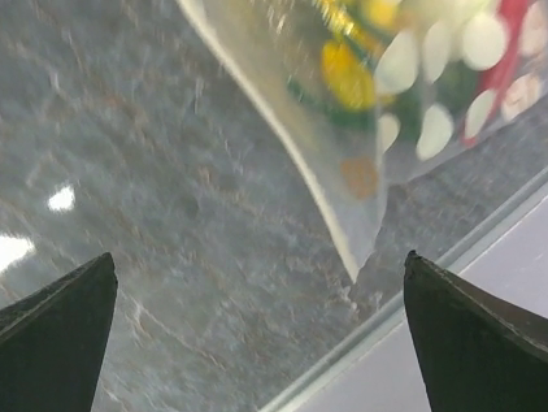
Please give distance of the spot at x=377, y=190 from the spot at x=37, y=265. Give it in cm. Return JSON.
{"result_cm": 19.8}

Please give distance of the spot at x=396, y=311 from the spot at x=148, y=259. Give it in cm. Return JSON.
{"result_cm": 17.9}

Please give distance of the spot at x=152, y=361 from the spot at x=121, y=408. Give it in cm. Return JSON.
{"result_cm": 3.5}

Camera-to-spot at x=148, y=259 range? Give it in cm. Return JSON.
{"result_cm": 31.0}

